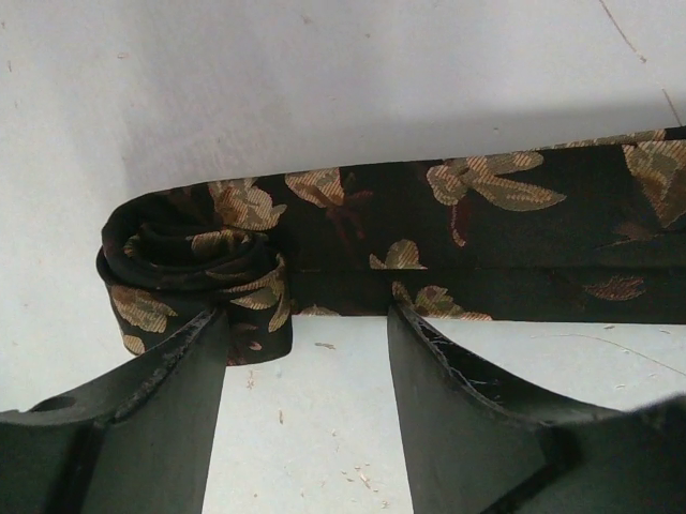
Please tell me whether point (106, 73) or point (451, 74) is farther from the camera.
=> Point (106, 73)
camera to the dark gold-leaf-print fabric necktie at (522, 231) distance pls
Answer in centimeters.
=> About 12.1 centimetres
Please report the distance between the lens and point (489, 382). Answer in centimeters.
=> About 8.4 centimetres
At what distance from the camera does point (112, 256) appear (centimeters)?
=> About 13.9 centimetres
